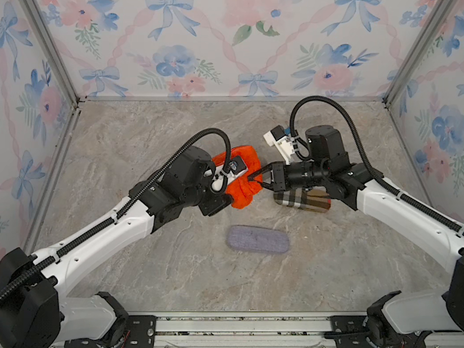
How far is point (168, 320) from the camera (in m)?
0.787
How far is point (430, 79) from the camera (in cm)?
105.8
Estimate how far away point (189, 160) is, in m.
0.596
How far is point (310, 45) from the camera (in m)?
1.105
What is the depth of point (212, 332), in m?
0.773
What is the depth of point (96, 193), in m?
0.990
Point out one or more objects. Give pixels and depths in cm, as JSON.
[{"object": "purple fabric eyeglass case", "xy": [253, 239], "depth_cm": 86.5}]
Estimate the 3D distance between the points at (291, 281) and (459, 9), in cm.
87.9
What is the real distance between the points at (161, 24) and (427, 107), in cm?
89.1
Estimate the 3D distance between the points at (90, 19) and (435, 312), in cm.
109.5
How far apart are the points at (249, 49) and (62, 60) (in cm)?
63.9
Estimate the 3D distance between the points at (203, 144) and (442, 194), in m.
0.745
